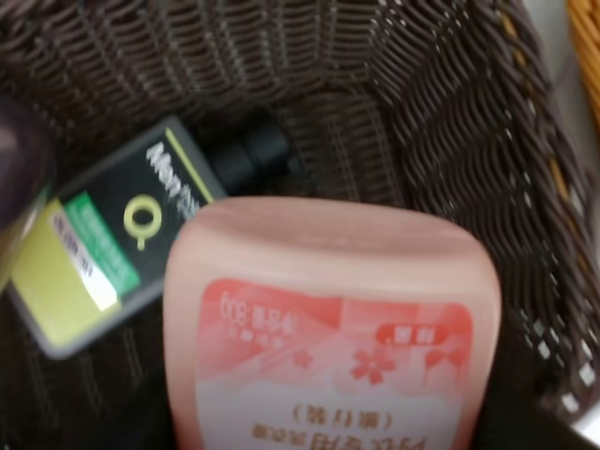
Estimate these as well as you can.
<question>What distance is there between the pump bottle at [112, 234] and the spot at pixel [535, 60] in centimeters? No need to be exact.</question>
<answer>18 centimeters</answer>
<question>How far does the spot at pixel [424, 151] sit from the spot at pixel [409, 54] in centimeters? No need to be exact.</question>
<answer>About 5 centimeters, straight-line.</answer>
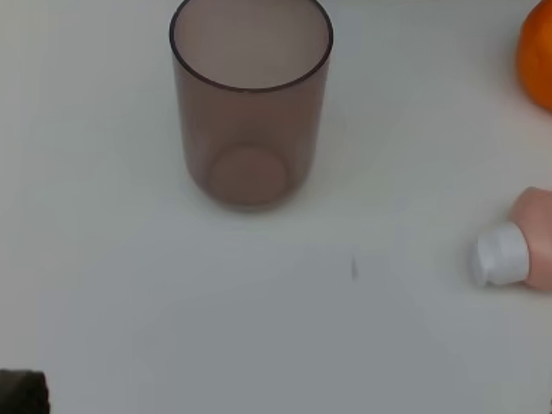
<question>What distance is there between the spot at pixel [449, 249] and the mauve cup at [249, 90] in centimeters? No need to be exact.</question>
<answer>14 centimeters</answer>
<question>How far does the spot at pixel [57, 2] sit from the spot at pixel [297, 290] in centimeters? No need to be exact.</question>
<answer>About 24 centimeters, straight-line.</answer>
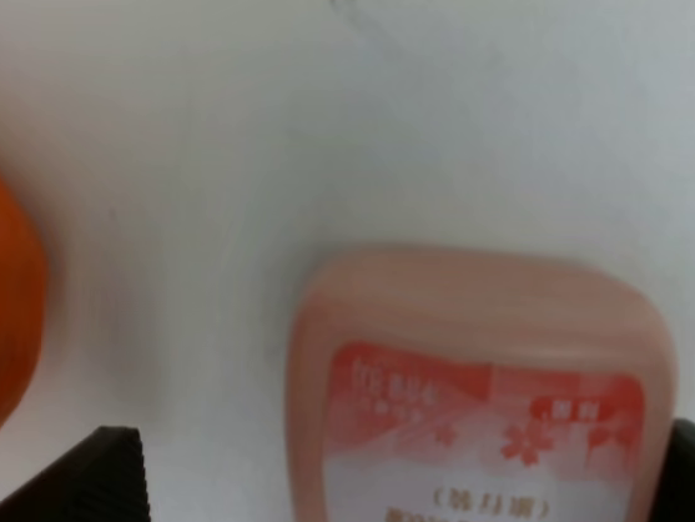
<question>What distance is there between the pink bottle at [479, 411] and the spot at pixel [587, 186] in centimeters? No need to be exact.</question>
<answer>4 centimeters</answer>
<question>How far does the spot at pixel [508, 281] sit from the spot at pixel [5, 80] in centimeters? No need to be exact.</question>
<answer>About 9 centimeters, straight-line.</answer>
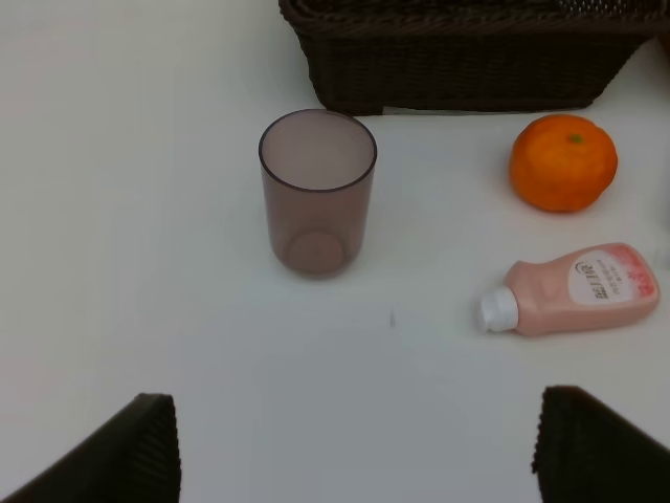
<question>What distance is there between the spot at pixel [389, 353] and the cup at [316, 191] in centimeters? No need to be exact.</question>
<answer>12 centimeters</answer>
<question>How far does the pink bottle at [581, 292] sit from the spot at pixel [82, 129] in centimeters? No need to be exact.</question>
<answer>About 40 centimeters, straight-line.</answer>
